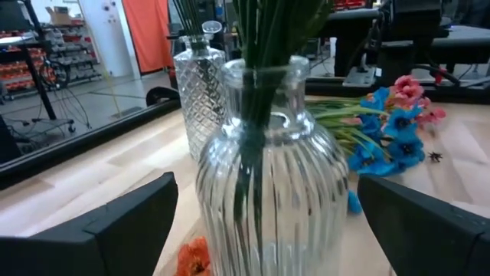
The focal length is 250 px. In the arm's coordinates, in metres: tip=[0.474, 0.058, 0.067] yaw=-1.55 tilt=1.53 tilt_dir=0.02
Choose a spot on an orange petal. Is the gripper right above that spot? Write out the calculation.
Orange petal: at (191, 257)
Going straight down, the gripper lands: below the image
Error right in the image ≈ -0.048 m
Error up in the image ≈ 0.021 m
Image right, in the arm's axes = (cos(yaw), sin(yaw)) = (cos(-1.55), sin(-1.55)) = (0.021, -1.000)
Image up, in the arm's axes = (-sin(yaw), cos(yaw)) = (1.000, 0.021)
Move = error right · image right + error up · image up = -0.048 · (0.021, -1.000) + 0.021 · (1.000, 0.021) = (0.020, 0.048) m
New position = tip + move = (0.474, 0.058) + (0.020, 0.048) = (0.494, 0.106) m
Distance to move = √(0.020² + 0.048²) = 0.052 m
Lined up (within 0.02 m)? 0.052 ≥ 0.02, so no
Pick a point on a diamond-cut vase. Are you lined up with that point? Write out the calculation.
Diamond-cut vase: at (195, 84)
Going straight down, the gripper lands: below the image
Error right in the image ≈ -0.063 m
Error up in the image ≈ 0.160 m
Image right, in the arm's axes = (cos(yaw), sin(yaw)) = (cos(-1.55), sin(-1.55)) = (0.021, -1.000)
Image up, in the arm's axes = (-sin(yaw), cos(yaw)) = (1.000, 0.021)
Move = error right · image right + error up · image up = -0.063 · (0.021, -1.000) + 0.160 · (1.000, 0.021) = (0.159, 0.066) m
New position = tip + move = (0.474, 0.058) + (0.159, 0.066) = (0.633, 0.124) m
Distance to move = √(0.159² + 0.066²) = 0.172 m
Lined up (within 0.02 m)? 0.172 ≥ 0.02, so no
